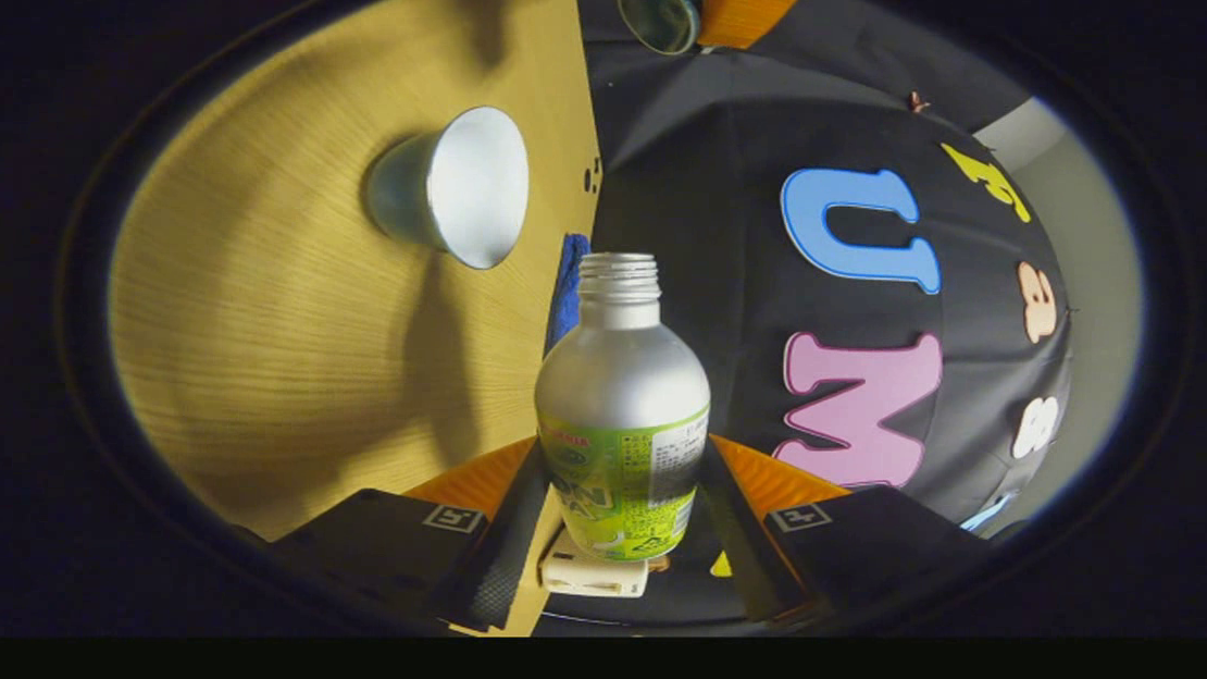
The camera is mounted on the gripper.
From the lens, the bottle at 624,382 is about 10.1cm away.
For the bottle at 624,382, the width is 6.0cm.
